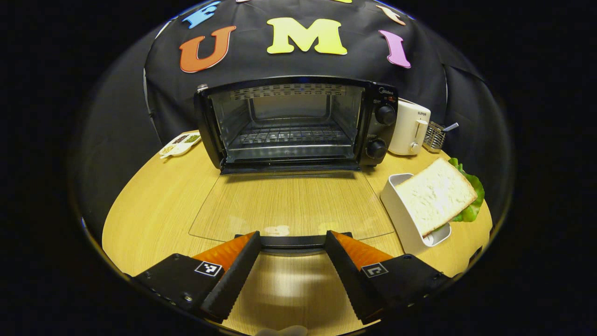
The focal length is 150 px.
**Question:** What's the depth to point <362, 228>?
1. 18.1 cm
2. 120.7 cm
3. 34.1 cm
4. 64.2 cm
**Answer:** 1

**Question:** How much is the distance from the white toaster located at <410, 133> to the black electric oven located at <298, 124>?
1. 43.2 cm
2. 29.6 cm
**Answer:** 2

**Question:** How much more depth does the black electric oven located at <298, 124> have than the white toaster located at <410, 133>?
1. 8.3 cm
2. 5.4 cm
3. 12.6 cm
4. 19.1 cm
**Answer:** 3

